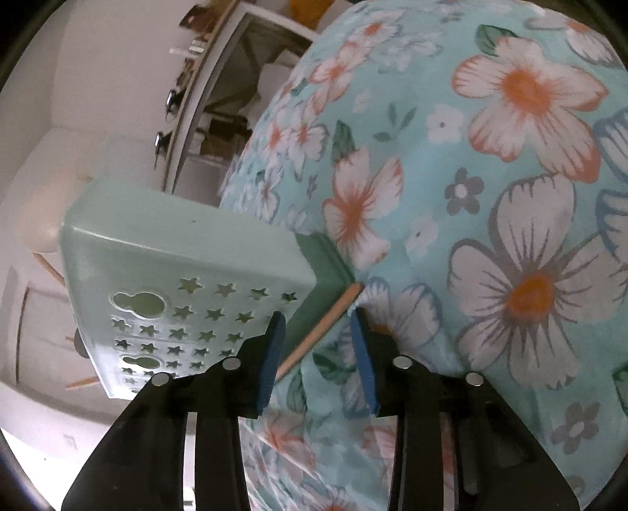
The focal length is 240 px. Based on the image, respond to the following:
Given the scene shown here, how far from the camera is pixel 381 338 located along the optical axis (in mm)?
90

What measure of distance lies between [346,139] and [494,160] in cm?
9.0

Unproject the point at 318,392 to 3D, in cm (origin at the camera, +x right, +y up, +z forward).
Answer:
(-0.2, -7.4, 12.2)

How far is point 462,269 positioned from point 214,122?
208.0cm

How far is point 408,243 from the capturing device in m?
0.094

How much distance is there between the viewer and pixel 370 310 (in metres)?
0.106

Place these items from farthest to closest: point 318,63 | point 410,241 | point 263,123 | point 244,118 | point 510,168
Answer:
point 244,118 > point 263,123 > point 318,63 > point 410,241 > point 510,168

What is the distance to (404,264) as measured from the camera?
0.094 meters

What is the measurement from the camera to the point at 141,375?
0.360 ft

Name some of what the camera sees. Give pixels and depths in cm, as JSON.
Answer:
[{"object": "floral cloth", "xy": [510, 197], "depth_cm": 5.9}, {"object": "holder", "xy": [177, 252], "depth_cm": 7.8}]

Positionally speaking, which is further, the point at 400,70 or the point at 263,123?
the point at 263,123

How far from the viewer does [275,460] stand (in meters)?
0.134

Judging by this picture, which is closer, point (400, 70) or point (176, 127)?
point (400, 70)

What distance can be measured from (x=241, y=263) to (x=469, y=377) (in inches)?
3.68

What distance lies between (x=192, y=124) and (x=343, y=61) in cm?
102.4

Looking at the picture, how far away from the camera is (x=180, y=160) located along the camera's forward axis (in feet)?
3.090

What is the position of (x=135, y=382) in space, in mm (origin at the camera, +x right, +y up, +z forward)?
(-124, -81, 112)

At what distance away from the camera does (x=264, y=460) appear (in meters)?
0.146
